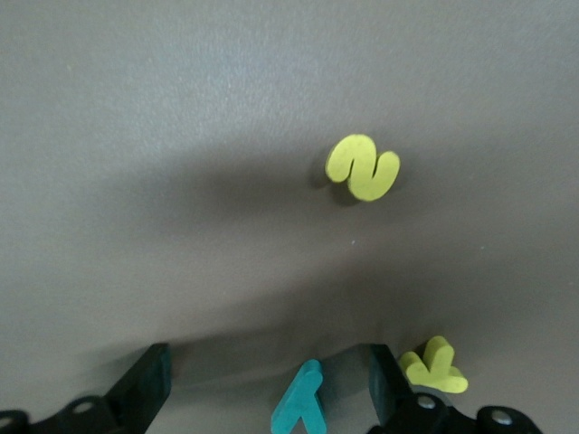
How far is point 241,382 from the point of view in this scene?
5.74 inches

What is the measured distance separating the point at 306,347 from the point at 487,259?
0.08 meters

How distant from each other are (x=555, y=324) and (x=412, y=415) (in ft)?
0.30

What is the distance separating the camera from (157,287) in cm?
13.6

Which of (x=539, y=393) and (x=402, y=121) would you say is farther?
(x=539, y=393)

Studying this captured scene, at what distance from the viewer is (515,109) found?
5.07 inches

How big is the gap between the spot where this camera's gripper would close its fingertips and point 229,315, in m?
0.04

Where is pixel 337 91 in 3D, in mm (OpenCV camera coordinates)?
(16, -46, 125)

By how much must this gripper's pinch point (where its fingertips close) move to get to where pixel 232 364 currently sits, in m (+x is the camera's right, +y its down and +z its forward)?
(-0.015, -0.003, -0.020)

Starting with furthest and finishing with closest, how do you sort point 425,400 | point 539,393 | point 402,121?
point 539,393 → point 402,121 → point 425,400

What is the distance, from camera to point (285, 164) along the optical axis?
0.13 metres

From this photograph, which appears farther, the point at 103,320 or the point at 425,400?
the point at 103,320

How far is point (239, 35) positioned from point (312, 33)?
0.03 m

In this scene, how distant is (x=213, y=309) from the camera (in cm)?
13.9

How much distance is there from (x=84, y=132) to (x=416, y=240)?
5.08 inches

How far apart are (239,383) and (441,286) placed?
3.65 inches

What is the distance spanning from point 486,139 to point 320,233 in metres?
0.07

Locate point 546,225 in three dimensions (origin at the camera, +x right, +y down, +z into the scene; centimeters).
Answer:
(10.2, 0.2, 13.9)

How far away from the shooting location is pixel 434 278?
141mm

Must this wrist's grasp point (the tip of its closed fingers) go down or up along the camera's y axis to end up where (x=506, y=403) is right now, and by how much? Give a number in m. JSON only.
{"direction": "down", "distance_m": 0.019}

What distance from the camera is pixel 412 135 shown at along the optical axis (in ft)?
0.42

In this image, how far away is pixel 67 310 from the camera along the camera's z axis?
0.14 metres

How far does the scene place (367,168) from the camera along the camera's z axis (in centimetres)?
12.3

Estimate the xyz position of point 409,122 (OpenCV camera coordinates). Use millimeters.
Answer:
(43, -36, 128)

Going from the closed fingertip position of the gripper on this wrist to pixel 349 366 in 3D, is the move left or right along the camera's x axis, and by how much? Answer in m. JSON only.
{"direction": "right", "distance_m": 0.034}

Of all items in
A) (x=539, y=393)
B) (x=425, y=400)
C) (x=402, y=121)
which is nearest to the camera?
(x=425, y=400)
